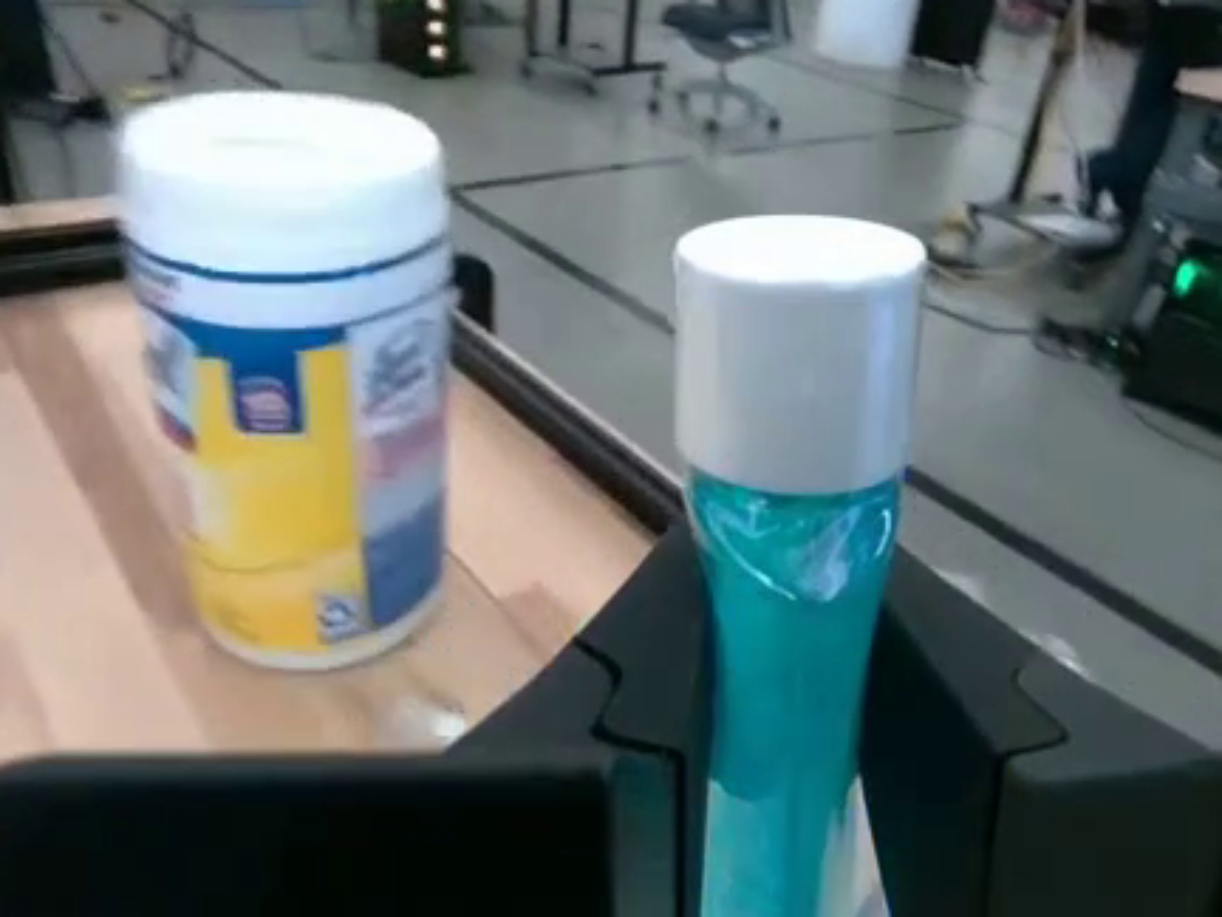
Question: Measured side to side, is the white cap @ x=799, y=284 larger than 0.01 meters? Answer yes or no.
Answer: yes

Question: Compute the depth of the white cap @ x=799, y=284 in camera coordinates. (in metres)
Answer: 0.077 meters

